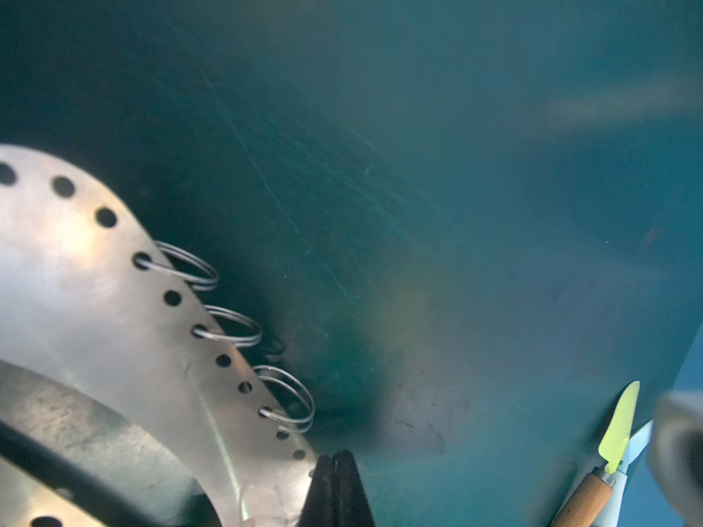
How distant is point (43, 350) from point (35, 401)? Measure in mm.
17 mm
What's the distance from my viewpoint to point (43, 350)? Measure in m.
0.070 m
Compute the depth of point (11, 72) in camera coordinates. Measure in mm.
66 mm
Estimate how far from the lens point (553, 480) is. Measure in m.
0.295 m
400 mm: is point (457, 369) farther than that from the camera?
nope
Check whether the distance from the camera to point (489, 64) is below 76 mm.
nope
